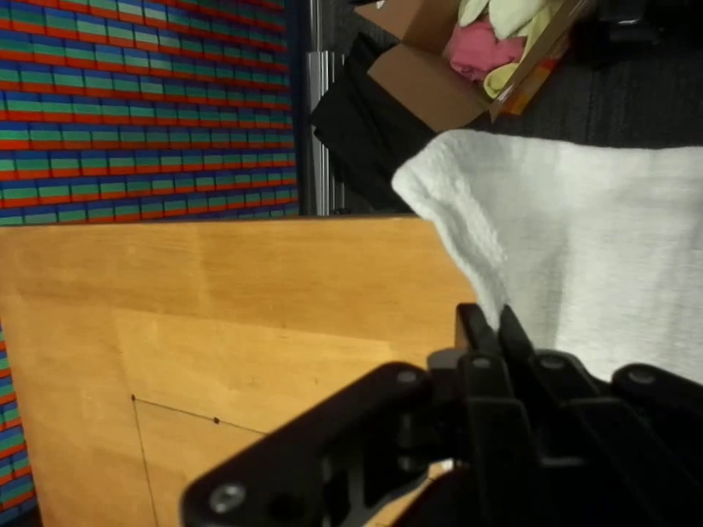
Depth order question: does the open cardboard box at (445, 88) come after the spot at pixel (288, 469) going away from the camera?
Yes
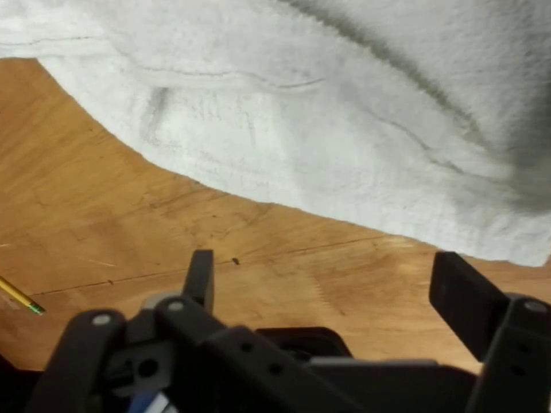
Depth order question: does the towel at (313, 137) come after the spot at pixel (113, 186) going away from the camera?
No
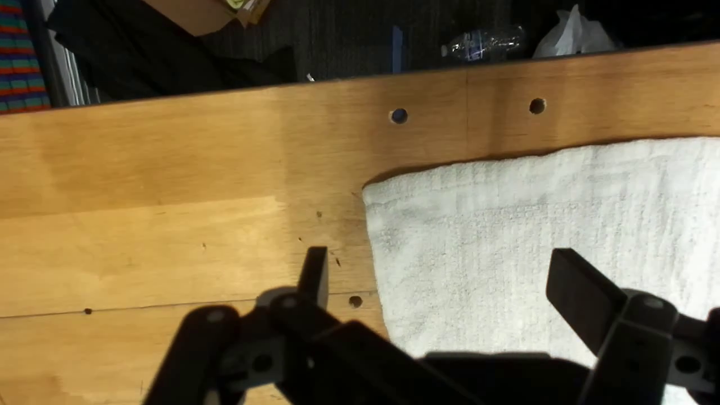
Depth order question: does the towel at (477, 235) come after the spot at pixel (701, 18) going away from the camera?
No
